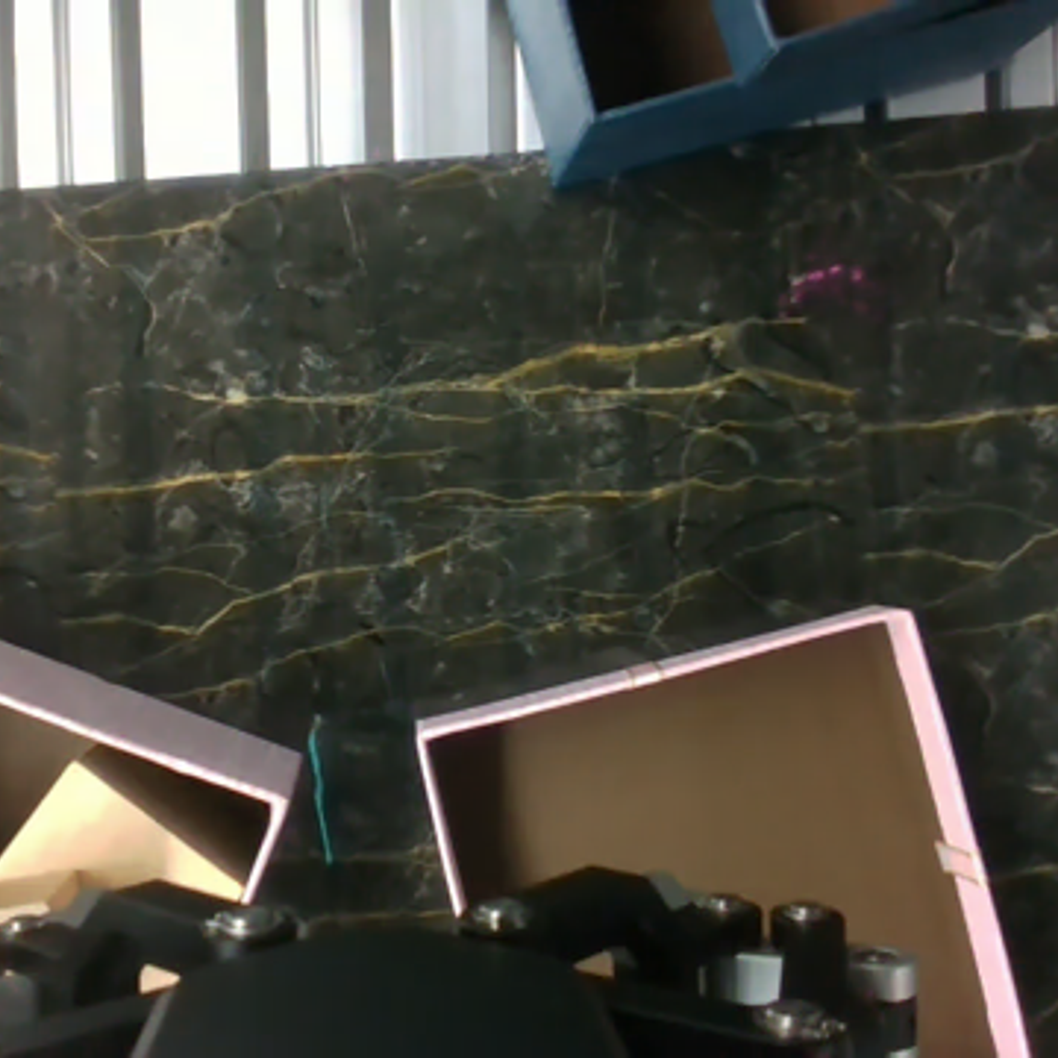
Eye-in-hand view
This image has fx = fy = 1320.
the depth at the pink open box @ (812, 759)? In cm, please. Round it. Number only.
43
